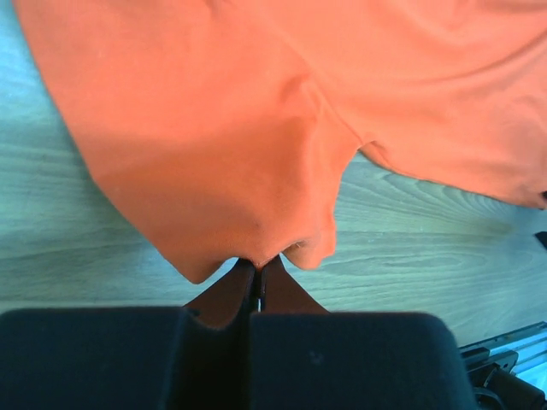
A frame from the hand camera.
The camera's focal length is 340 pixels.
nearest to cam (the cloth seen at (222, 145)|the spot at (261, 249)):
The spot at (261, 249)
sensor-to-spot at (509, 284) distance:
46.2 cm
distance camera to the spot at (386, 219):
27.9 cm
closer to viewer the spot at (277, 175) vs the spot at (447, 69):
The spot at (277, 175)
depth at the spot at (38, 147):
14.0 cm
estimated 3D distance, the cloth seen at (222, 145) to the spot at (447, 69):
21.7 cm
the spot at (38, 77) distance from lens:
13.5 cm
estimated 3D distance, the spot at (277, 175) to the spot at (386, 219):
14.1 cm
